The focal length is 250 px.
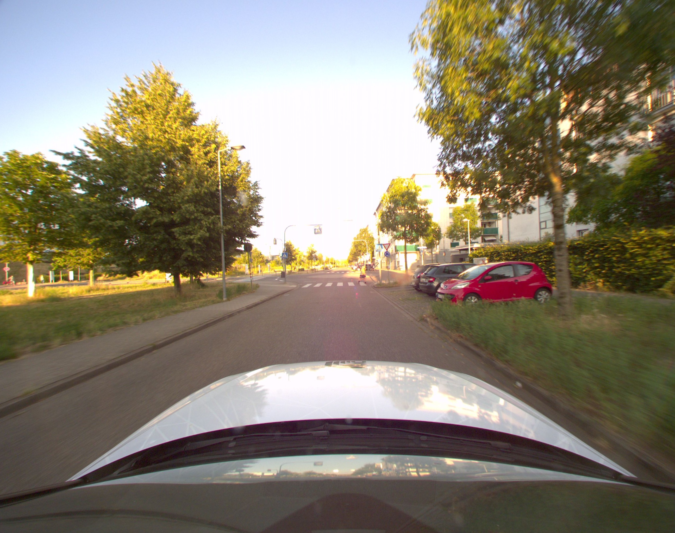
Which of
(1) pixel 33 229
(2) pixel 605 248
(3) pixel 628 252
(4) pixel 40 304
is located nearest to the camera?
(3) pixel 628 252

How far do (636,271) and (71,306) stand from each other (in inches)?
920

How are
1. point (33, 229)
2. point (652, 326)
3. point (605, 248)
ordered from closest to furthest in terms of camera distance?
point (652, 326), point (605, 248), point (33, 229)

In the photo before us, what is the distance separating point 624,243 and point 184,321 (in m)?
14.7

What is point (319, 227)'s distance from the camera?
26.6m

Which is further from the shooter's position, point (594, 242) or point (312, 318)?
point (594, 242)

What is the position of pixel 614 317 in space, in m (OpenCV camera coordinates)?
(5.45, 1.04, 5.04)

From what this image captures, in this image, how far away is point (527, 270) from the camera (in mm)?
8437

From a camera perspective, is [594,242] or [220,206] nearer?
[594,242]

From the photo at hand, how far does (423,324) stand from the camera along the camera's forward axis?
6604 millimetres

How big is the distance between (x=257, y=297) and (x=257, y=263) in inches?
2119

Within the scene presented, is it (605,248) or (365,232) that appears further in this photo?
(365,232)

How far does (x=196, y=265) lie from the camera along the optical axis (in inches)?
488

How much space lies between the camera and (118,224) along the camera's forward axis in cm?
1201

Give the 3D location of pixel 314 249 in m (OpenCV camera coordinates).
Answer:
(-6.42, -3.55, 59.02)

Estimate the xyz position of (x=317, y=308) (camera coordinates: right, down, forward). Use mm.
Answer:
(-936, 1626, 9638)

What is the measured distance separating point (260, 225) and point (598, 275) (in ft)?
51.0

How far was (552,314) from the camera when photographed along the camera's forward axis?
226 inches

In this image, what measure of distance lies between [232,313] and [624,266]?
45.1 ft

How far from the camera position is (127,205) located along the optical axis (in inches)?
476

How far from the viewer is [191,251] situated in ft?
36.8

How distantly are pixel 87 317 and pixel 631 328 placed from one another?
14.0m

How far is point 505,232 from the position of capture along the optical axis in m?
26.9
